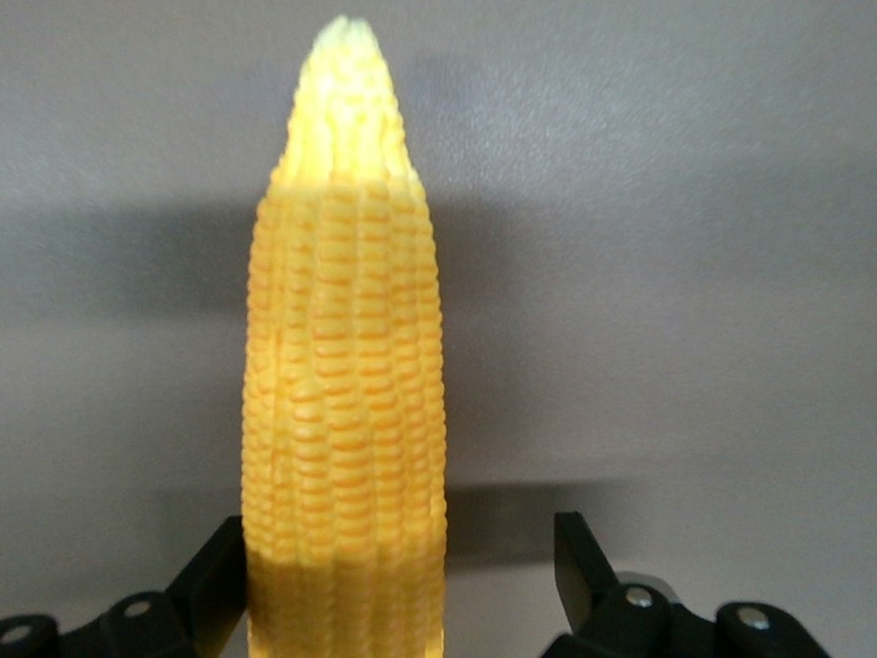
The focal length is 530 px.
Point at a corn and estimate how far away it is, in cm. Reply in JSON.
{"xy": [343, 343], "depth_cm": 10.9}
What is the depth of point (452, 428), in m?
0.150
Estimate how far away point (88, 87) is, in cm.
12.7
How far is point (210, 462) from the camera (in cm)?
15.1
